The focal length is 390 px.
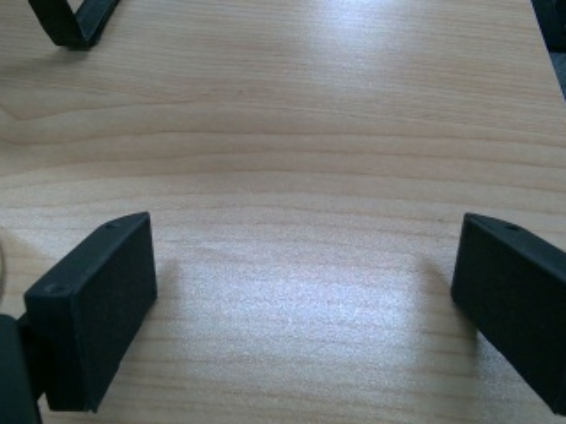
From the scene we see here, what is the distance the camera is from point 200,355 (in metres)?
0.09

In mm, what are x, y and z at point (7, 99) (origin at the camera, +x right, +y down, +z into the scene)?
(-98, -40, 132)

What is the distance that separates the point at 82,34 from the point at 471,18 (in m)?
0.15

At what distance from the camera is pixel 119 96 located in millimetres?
134

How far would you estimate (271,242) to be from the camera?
10.9 centimetres

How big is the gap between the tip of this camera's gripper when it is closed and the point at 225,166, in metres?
0.03

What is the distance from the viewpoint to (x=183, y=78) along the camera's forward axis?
5.48 inches

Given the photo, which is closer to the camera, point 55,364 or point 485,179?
point 55,364

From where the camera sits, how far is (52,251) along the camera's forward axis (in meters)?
0.10

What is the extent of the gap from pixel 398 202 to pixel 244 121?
2.24 inches

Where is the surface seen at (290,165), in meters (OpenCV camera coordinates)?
(0.002, -0.015, 0.122)

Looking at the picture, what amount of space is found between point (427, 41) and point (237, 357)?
136 millimetres

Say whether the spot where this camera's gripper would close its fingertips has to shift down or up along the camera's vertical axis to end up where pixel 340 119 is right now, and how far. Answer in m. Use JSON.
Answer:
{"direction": "up", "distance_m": 0.040}

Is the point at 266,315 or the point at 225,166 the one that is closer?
the point at 266,315

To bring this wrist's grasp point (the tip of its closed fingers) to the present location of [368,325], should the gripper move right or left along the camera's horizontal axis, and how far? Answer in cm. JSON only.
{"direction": "right", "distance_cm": 1.7}

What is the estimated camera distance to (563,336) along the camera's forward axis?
63mm

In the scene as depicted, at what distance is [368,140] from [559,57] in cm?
128.6

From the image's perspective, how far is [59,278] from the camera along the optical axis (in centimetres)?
6.2

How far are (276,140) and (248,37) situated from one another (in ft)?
0.17

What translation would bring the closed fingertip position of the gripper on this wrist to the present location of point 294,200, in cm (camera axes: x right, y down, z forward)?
(-0.1, -1.2, 0.3)

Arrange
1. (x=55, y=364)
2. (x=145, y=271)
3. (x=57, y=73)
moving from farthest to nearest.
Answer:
1. (x=57, y=73)
2. (x=145, y=271)
3. (x=55, y=364)

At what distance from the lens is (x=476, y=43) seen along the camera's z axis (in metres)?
0.15

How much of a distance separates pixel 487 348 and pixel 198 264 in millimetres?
77

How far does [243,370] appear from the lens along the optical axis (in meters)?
0.09

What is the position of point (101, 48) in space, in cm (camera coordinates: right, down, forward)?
(-7.1, -6.4, 14.6)

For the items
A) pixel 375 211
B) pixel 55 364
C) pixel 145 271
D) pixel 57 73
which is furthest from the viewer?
pixel 57 73

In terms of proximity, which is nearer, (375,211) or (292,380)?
(292,380)
